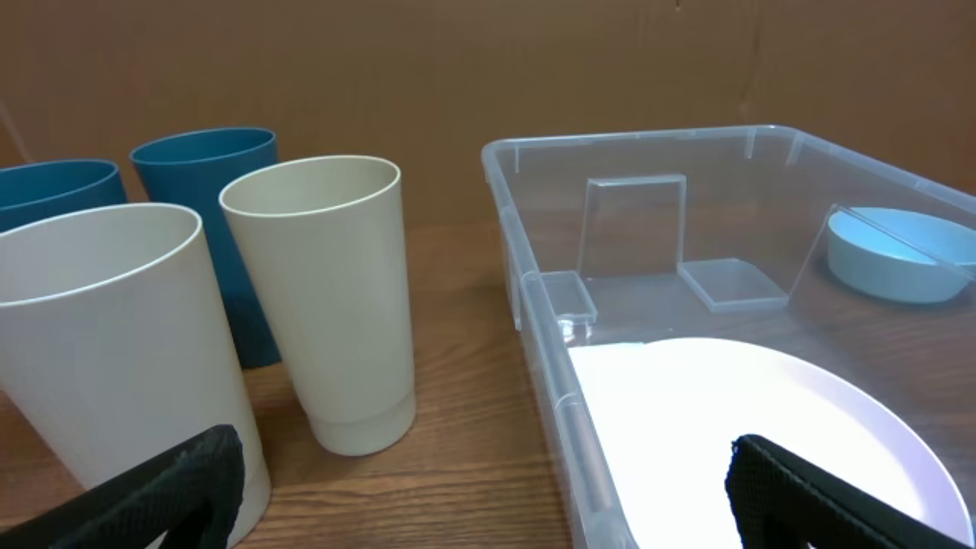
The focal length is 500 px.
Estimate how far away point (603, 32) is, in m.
0.54
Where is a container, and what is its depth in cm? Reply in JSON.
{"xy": [665, 234], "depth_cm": 47.0}
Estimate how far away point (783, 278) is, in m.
0.45
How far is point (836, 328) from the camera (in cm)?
40.4
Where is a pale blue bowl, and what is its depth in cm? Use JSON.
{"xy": [876, 264], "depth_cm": 36.4}
